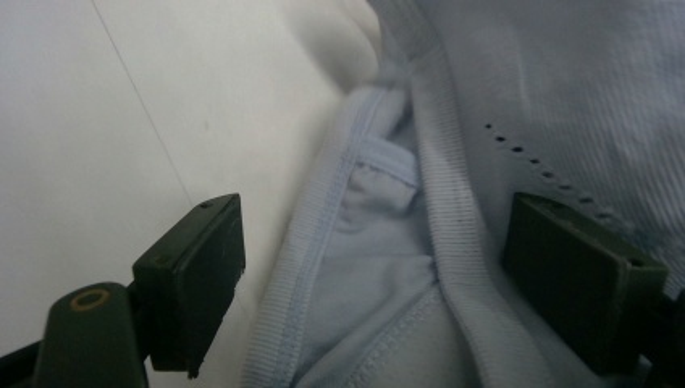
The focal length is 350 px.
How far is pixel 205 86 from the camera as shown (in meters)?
0.130

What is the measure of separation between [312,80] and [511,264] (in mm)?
98

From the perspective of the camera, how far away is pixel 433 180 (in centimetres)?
9.3

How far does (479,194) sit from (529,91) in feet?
0.091

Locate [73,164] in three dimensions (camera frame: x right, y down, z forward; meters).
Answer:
(-0.086, -0.009, 0.112)

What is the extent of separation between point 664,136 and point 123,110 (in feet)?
0.488

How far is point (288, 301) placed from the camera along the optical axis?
0.279 ft

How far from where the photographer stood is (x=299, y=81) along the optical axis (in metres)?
0.138

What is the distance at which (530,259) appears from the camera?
7.8cm

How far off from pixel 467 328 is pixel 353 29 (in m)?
0.126

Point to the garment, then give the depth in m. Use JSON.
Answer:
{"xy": [388, 243], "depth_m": 0.096}

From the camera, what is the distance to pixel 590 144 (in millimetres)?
74

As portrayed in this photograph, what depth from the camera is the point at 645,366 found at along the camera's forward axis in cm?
6.2

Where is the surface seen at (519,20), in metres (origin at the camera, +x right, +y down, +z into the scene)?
(0.043, -0.042, 0.084)

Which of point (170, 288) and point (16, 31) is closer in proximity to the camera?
point (170, 288)

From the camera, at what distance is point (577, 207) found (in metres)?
0.074

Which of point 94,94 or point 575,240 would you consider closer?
point 575,240
